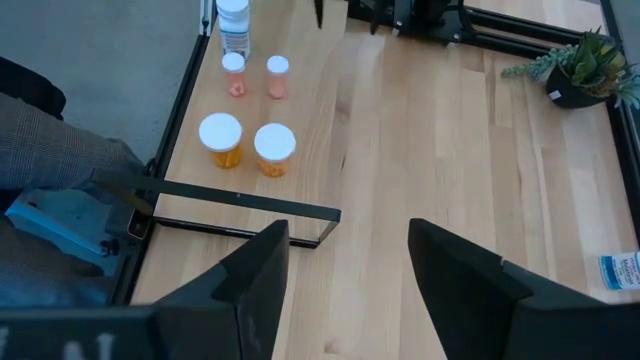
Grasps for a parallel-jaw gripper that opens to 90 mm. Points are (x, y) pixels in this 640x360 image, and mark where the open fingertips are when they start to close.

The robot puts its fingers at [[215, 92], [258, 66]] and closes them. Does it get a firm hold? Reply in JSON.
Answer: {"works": true}

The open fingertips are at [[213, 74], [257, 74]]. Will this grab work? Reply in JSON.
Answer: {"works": true}

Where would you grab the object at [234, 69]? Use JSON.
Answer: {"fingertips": [[217, 78], [253, 75]]}

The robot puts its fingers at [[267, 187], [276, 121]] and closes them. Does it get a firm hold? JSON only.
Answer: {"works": true}

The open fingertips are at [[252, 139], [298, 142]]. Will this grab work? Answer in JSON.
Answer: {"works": true}

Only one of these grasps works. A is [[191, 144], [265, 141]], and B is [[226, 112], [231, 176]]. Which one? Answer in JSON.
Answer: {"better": "B", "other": "blocked"}

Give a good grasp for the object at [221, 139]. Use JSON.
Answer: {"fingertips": [[195, 151], [251, 136]]}

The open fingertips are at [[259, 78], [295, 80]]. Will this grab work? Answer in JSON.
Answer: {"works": true}

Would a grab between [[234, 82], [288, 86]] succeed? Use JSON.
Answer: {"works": false, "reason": "blocked"}

